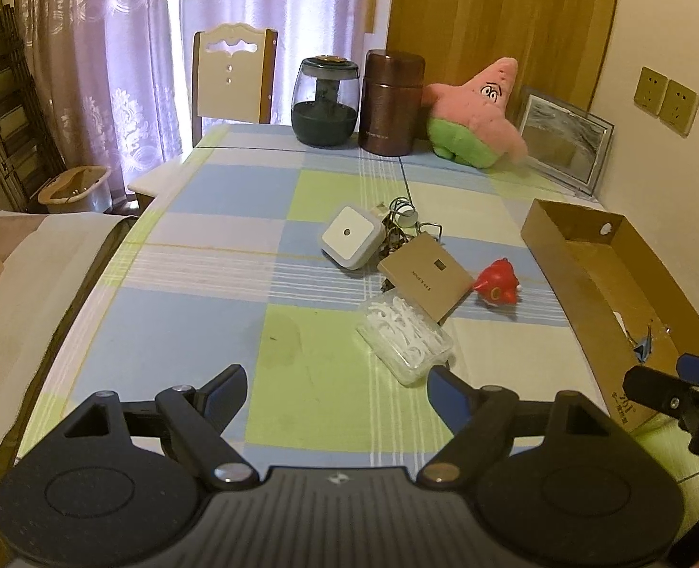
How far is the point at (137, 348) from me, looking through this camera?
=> About 29.0 cm.
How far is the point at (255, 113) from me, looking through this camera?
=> About 116.3 cm.
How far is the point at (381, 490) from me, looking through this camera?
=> About 5.6 cm.
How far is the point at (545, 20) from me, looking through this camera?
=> About 49.6 cm.
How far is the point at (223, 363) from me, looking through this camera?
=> About 29.5 cm.
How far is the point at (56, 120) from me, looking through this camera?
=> About 128.8 cm.
